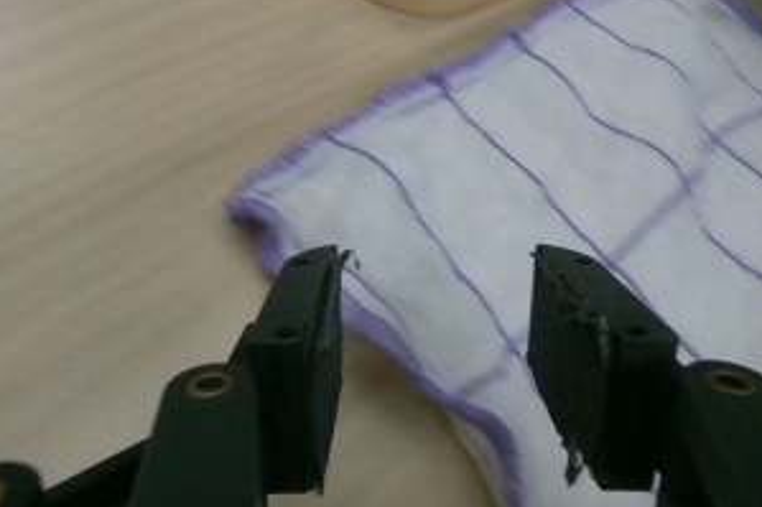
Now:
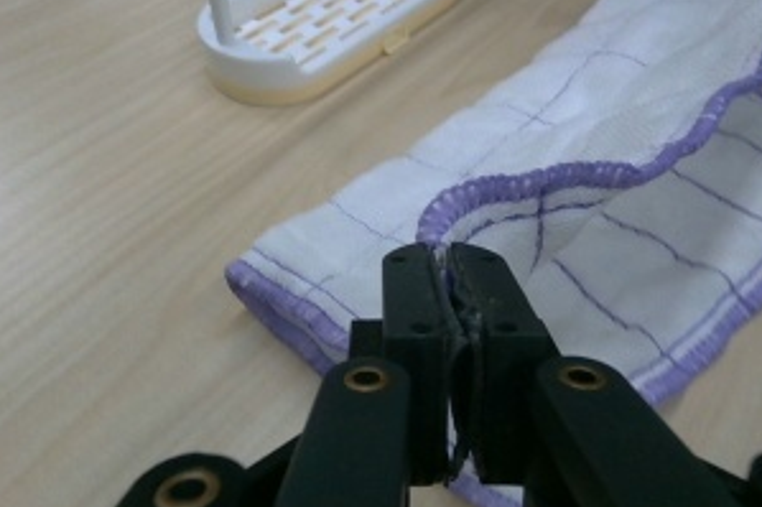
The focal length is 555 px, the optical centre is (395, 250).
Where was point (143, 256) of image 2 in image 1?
[235, 157]
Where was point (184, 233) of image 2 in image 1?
[287, 141]
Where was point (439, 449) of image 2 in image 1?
on the gripper
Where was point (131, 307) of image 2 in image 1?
[214, 219]
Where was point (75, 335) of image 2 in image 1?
[141, 239]
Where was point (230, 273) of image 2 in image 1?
moved
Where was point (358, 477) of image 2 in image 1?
on the gripper
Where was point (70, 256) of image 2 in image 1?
[143, 135]
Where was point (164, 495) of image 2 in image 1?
on the gripper
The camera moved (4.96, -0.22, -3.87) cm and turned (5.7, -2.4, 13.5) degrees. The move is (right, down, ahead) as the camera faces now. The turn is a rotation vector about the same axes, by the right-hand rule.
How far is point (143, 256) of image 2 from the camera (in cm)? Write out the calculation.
In image 1: (235, 157)
Lens distortion: small
Without the rotation = (235, 157) rotated by (-5.7, 2.4, -13.5) degrees = (250, 250)
Shift in x = 250 − 143 = 107 px
Pixels from centre = 250 − 395 = -145 px
Depth = (focal length × move right − pixels from centre × move ahead) ÷ shift = (555 × 4.96 − (-145) × (-3.87)) ÷ 107 = (2752.8 − 561.15) ÷ 107 = 2191.65 ÷ 107 = 20.5 cm
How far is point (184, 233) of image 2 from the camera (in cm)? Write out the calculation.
In image 1: (287, 141)
Lens distortion: small
Without the rotation = (287, 141) rotated by (-5.7, 2.4, -13.5) degrees = (296, 222)
Shift in x = 296 − 184 = 112 px
Pixels from centre = 296 − 395 = -99 px
Depth = (focal length × move right − pixels from centre × move ahead) ÷ shift = (555 × 4.96 − (-99) × (-3.87)) ÷ 112 = (2752.8 − 383.13) ÷ 112 = 2369.67 ÷ 112 = 21.2 cm
